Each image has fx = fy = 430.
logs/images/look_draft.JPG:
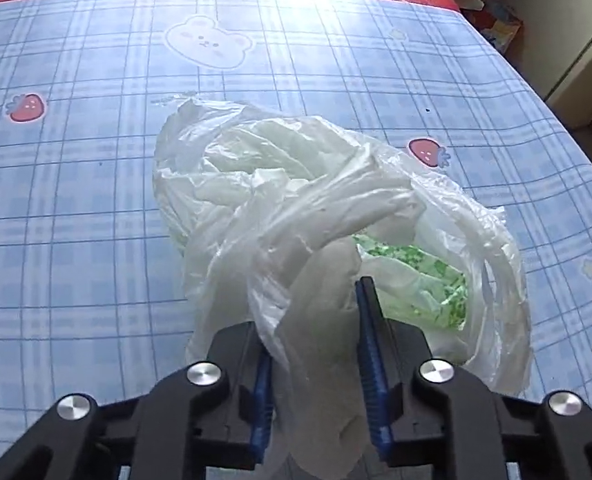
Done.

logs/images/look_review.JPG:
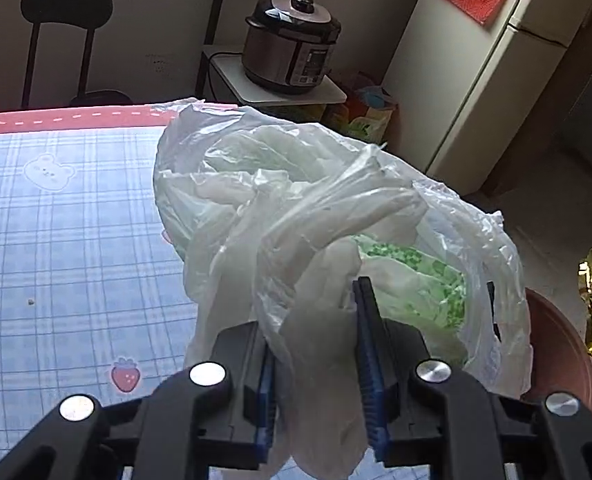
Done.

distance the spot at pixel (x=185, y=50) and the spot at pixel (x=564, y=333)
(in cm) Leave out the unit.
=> 141.6
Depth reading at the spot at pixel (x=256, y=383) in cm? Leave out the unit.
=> 8.0
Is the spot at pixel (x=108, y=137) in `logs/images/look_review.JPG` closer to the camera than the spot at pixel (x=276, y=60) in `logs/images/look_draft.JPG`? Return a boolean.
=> False
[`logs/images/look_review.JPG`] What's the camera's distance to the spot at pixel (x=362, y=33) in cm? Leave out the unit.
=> 165.4
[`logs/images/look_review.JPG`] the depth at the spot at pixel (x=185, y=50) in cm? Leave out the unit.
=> 137.3
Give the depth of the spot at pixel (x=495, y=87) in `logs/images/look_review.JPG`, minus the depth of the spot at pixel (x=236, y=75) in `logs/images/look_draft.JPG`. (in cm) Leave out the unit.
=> 108.5
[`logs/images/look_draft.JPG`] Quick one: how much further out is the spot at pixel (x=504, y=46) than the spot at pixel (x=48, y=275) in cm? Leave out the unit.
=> 111.5
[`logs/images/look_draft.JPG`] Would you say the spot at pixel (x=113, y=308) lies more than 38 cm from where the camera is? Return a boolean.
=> False
